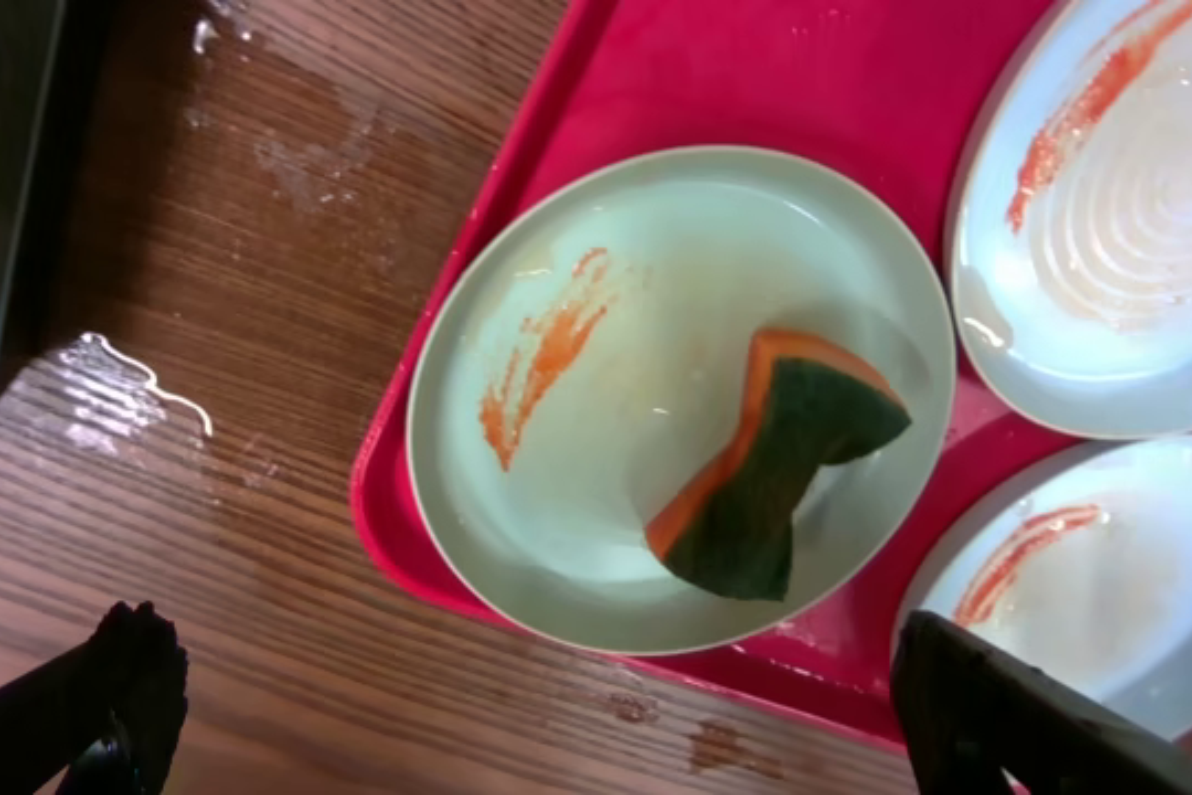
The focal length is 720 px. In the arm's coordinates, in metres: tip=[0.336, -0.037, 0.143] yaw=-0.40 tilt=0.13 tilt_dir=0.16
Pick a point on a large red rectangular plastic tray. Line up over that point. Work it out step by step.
Large red rectangular plastic tray: pixel (837, 80)
Where the gripper would land: (484, 329)
Error right in the picture ≈ 0.108 m
Error up in the picture ≈ 0.077 m
Picture right, in the arm's axes = (cos(yaw), sin(yaw)) = (cos(-0.40), sin(-0.40)) = (0.921, -0.389)
Picture up, in the arm's axes = (-sin(yaw), cos(yaw)) = (0.389, 0.921)
Move = error right × picture right + error up × picture up = 0.108 × (0.921, -0.389) + 0.077 × (0.389, 0.921) = (0.129, 0.029) m
New position = tip + move = (0.336, -0.037) + (0.129, 0.029) = (0.465, -0.008) m
Length of the move = √(0.129² + 0.029²) = 0.132 m
Lined up already (within 0.02 m)? 0.132 ≥ 0.02, so no
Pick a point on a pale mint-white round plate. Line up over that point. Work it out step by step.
Pale mint-white round plate: pixel (705, 244)
Where the gripper would land: (484, 329)
Error right in the picture ≈ 0.072 m
Error up in the picture ≈ 0.028 m
Picture right, in the arm's axes = (cos(yaw), sin(yaw)) = (cos(-0.40), sin(-0.40)) = (0.921, -0.389)
Picture up, in the arm's axes = (-sin(yaw), cos(yaw)) = (0.389, 0.921)
Move = error right × picture right + error up × picture up = 0.072 × (0.921, -0.389) + 0.028 × (0.389, 0.921) = (0.077, -0.002) m
New position = tip + move = (0.336, -0.037) + (0.077, -0.002) = (0.413, -0.039) m
Length of the move = √(0.077² + (-0.002)²) = 0.077 m
Lined up already (within 0.02 m)? 0.077 ≥ 0.02, so no
